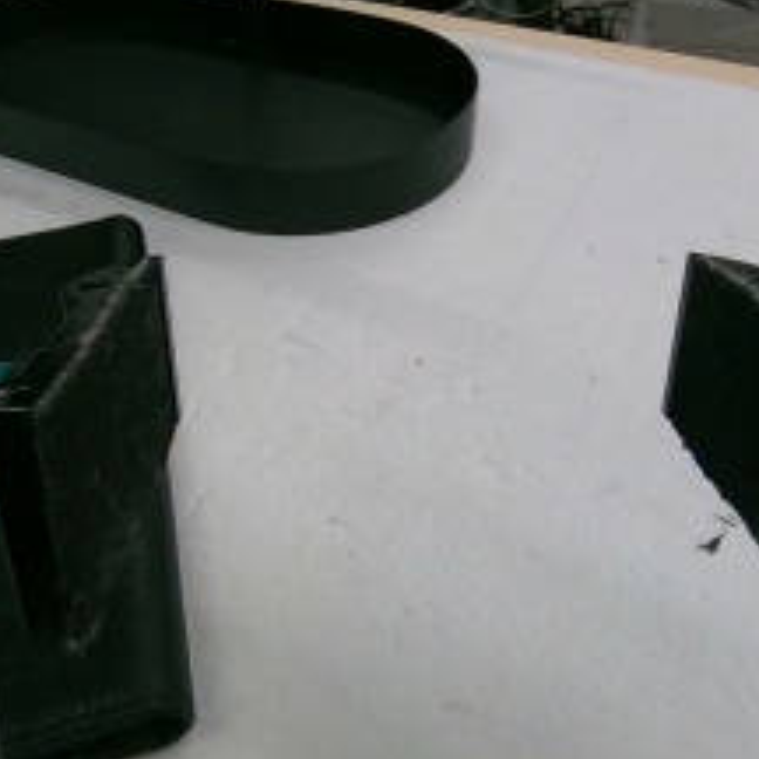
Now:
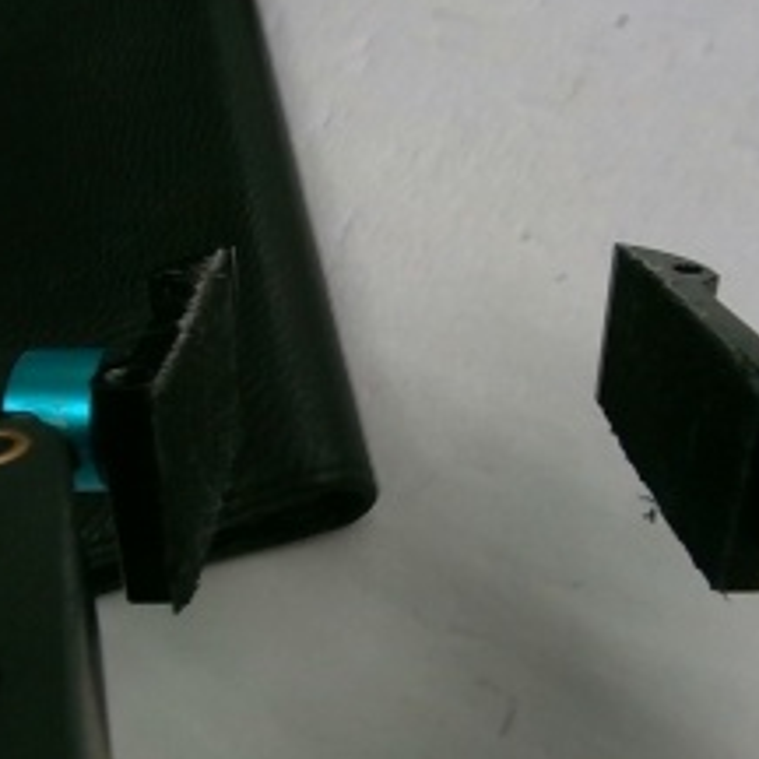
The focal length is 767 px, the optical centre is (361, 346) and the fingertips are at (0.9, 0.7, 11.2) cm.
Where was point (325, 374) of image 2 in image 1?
[166, 621]
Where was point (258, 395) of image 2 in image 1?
[112, 636]
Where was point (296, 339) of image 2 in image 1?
[148, 592]
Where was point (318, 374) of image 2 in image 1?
[160, 621]
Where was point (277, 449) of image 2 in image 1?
[122, 680]
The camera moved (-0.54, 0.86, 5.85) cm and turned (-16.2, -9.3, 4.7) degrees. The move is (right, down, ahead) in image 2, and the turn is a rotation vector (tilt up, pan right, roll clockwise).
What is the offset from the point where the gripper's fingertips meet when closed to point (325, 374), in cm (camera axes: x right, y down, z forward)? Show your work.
Match in image 1: (166, 621)
Lens distortion: small, but the shift is too small to rely on once the turn is undone
Depth by eye ≈ 13.1 cm
Right of the camera = (x − centre x) × depth ÷ focal length = (325 − 361) × 13.1 ÷ 767 = -0.6 cm
Down from the camera = (y − centre y) × depth ÷ focal length = (374 − 346) × 13.1 ÷ 767 = 0.5 cm
Offset = (right, down, depth) − fingertips = (-0.6, 0.5, 13.1) − (0.9, 0.7, 11.2) = (-1.5, -0.2, 1.9) cm
Between the fingers? no
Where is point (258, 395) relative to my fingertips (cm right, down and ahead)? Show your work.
Match in image 1: (112, 636)
Lens distortion: small, but the shift is too small to rely on once the turn is undone
Depth by eye ≈ 12.9 cm
Right of the camera = (x − centre x) × depth ÷ focal length = (258 − 361) × 12.9 ÷ 767 = -1.7 cm
Down from the camera = (y − centre y) × depth ÷ focal length = (395 − 346) × 12.9 ÷ 767 = 0.8 cm
Offset = (right, down, depth) − fingertips = (-1.7, 0.8, 12.9) − (0.9, 0.7, 11.2) = (-2.6, 0.1, 1.7) cm
Between the fingers? no
